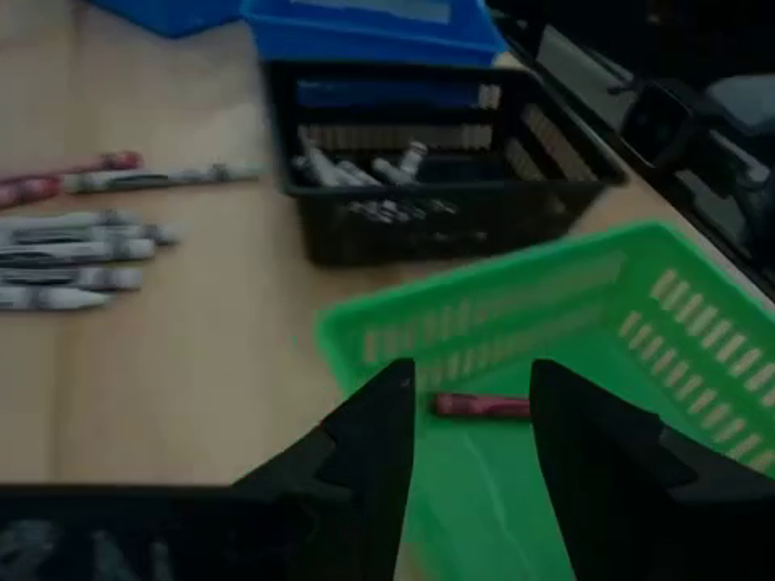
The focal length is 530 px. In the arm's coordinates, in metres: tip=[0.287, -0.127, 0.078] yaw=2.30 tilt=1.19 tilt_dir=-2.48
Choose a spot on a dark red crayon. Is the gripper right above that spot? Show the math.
Dark red crayon: at (478, 409)
Going straight down, the gripper lands at: (418, 549)
Offset right in the picture ≈ 0.019 m
Offset up in the picture ≈ 0.047 m
Picture right, in the arm's axes = (cos(yaw), sin(yaw)) = (cos(2.30), sin(2.30)) = (-0.666, 0.746)
Picture up, in the arm's axes = (-sin(yaw), cos(yaw)) = (-0.746, -0.666)
Move = offset right × picture right + offset up × picture up = 0.019 × (-0.666, 0.746) + 0.047 × (-0.746, -0.666) = (-0.048, -0.017) m
Goal = tip + move = (0.287, -0.127) + (-0.048, -0.017) = (0.239, -0.144) m
Length of the move = √((-0.048)² + (-0.017)²) = 0.051 m
Lined up (within 0.02 m)? 0.051 ≥ 0.02, so no
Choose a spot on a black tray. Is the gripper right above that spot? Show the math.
Black tray: at (370, 167)
Going straight down, the gripper lands at: (418, 549)
Offset right in the picture ≈ -0.035 m
Offset up in the picture ≈ 0.200 m
Picture right, in the arm's axes = (cos(yaw), sin(yaw)) = (cos(2.30), sin(2.30)) = (-0.666, 0.746)
Picture up, in the arm's axes = (-sin(yaw), cos(yaw)) = (-0.746, -0.666)
Move = offset right × picture right + offset up × picture up = -0.035 × (-0.666, 0.746) + 0.200 × (-0.746, -0.666) = (-0.126, -0.159) m
Goal = tip + move = (0.287, -0.127) + (-0.126, -0.159) = (0.161, -0.286) m
Length of the move = √((-0.126)² + (-0.159)²) = 0.203 m
Lined up (within 0.02 m)? 0.203 ≥ 0.02, so no
